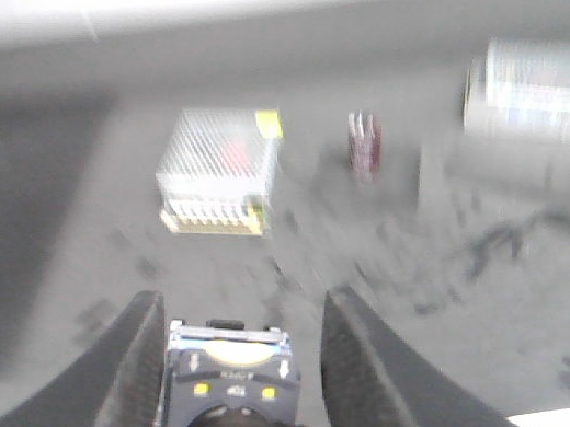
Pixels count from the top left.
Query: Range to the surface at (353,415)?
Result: Looks like 9.8 cm.
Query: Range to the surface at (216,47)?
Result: Looks like 79.7 cm.
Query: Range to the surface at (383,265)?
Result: Looks like 44.5 cm.
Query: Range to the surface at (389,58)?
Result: Looks like 72.5 cm.
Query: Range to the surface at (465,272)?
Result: Looks like 43.5 cm.
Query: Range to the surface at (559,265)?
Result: Looks like 43.6 cm.
